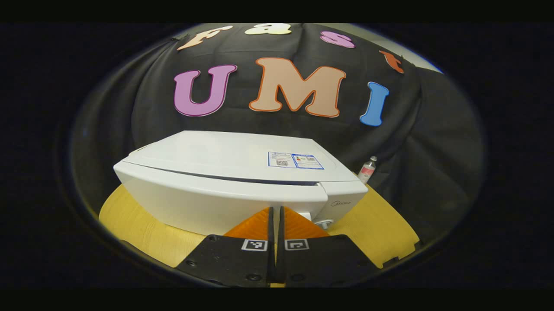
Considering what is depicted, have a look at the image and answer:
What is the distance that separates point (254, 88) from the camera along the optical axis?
0.438 metres

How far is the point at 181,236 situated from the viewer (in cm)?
21.3

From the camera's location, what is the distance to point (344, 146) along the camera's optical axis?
1.921 feet

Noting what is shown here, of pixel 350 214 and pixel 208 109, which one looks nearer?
pixel 350 214

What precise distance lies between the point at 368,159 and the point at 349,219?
39.0cm

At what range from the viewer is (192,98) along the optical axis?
1.443 ft

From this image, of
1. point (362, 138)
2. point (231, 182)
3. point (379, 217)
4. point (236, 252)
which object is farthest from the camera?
point (362, 138)

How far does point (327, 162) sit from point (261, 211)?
14.9 cm

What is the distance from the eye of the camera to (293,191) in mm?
143

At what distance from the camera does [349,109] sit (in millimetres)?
504

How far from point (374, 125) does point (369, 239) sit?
52.4 cm

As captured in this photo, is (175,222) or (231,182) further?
(175,222)

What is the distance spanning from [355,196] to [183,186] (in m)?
0.209

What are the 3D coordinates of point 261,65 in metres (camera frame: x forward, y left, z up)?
(0.394, 0.057, 0.385)

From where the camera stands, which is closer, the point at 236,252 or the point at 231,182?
the point at 236,252

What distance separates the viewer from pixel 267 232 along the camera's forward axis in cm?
9.1

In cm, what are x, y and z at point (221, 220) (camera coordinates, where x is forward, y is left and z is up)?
(15.6, 7.4, -9.4)

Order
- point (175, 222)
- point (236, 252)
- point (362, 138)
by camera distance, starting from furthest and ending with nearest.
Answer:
point (362, 138)
point (175, 222)
point (236, 252)

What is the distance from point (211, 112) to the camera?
47.3 centimetres

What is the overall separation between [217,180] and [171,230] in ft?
0.903

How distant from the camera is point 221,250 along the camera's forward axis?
6.0cm

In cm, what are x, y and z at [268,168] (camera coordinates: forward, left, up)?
(17.9, 1.0, -1.6)

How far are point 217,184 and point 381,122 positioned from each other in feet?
2.212
